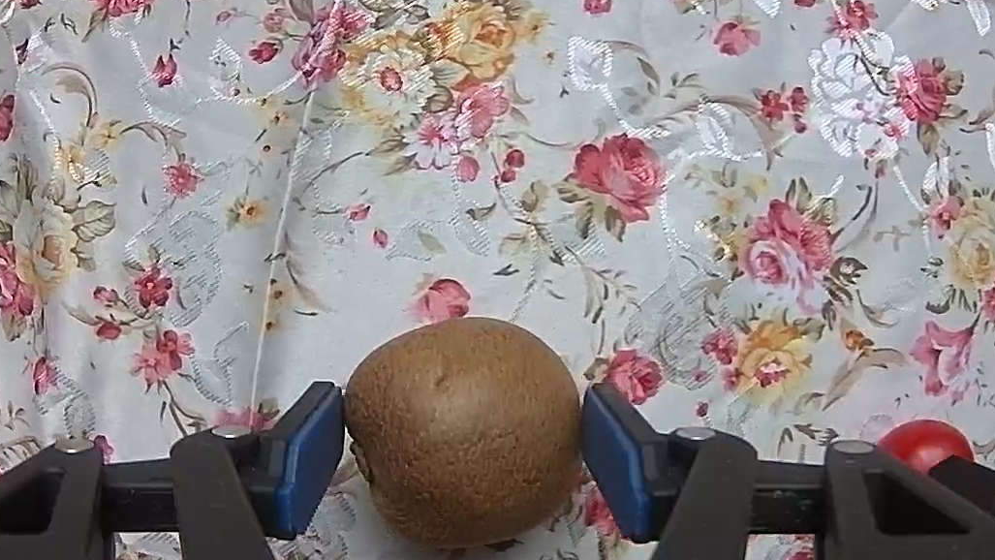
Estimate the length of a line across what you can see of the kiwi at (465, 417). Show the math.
Physical size ~ 4.9 cm
Edge pixels: (438, 322), (502, 544)
Size in the image = sqrt((502 - 438)**2 + (544 - 322)**2) = 231 px
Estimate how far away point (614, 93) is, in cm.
19.9
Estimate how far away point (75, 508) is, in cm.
7.7
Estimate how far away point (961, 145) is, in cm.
19.9
